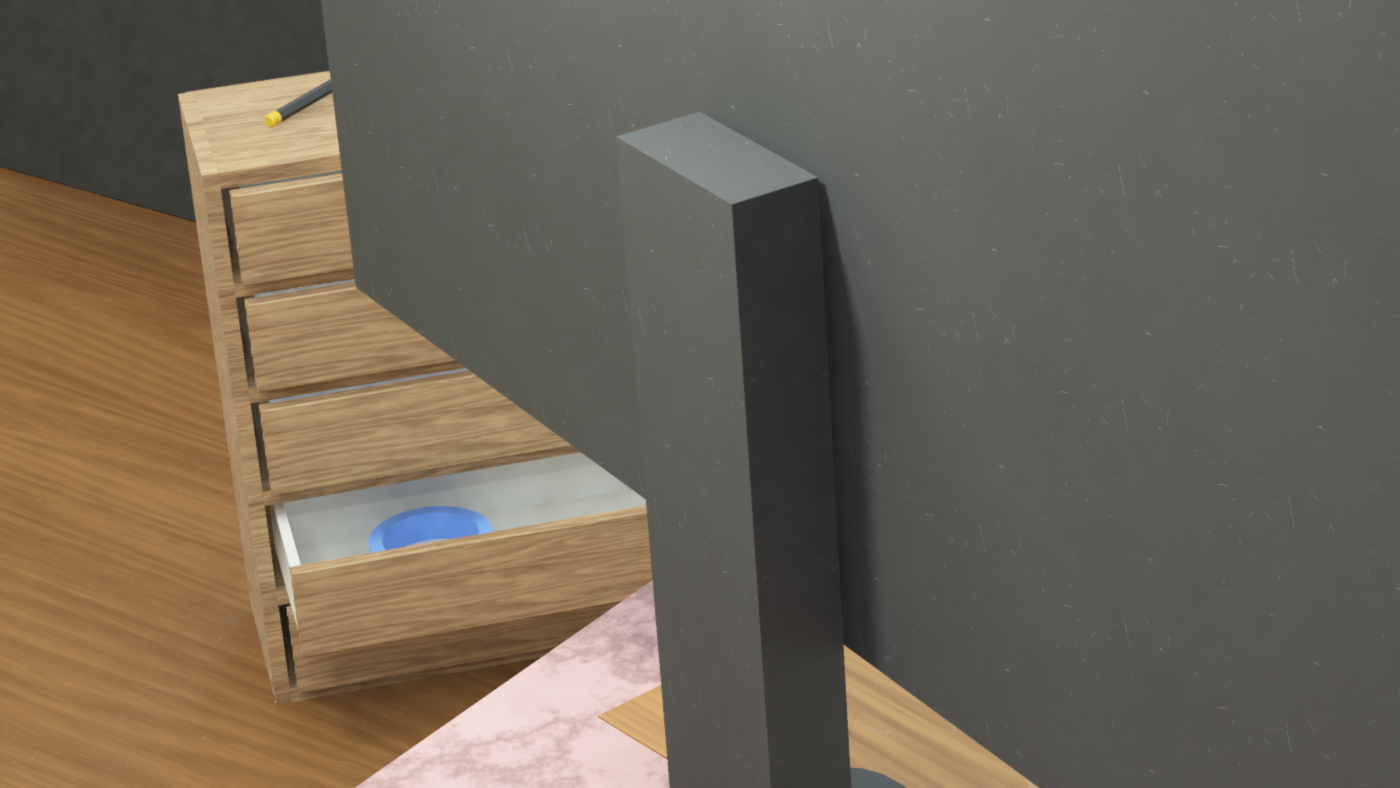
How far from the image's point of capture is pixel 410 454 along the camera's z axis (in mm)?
2691

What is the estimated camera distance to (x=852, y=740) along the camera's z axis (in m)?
1.150

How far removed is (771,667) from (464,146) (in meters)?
0.211

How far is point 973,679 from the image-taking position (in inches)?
34.23

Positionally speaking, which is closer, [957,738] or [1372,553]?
[1372,553]

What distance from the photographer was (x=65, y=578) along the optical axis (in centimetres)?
297.5

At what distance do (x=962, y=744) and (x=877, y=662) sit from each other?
24.1cm

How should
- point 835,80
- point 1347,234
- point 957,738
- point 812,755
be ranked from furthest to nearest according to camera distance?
point 957,738
point 812,755
point 835,80
point 1347,234

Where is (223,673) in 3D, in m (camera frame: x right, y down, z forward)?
(-0.382, 0.224, 2.819)

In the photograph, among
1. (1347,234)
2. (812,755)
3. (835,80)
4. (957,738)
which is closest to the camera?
(1347,234)

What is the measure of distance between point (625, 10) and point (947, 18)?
0.503 feet

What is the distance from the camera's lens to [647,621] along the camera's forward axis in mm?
1228

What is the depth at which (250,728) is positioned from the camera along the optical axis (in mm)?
2742

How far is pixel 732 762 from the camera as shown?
0.940 m

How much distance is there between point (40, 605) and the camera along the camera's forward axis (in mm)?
2937

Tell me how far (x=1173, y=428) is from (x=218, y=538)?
231.9 centimetres

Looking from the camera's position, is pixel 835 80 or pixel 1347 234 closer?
pixel 1347 234

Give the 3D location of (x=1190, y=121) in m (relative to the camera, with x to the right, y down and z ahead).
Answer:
(0.101, -0.056, 0.724)

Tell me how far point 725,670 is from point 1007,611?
0.353 ft

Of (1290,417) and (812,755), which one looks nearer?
(1290,417)

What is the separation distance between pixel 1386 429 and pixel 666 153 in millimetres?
242

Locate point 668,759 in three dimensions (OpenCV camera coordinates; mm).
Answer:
(-9, 101, 975)

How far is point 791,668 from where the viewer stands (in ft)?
2.996
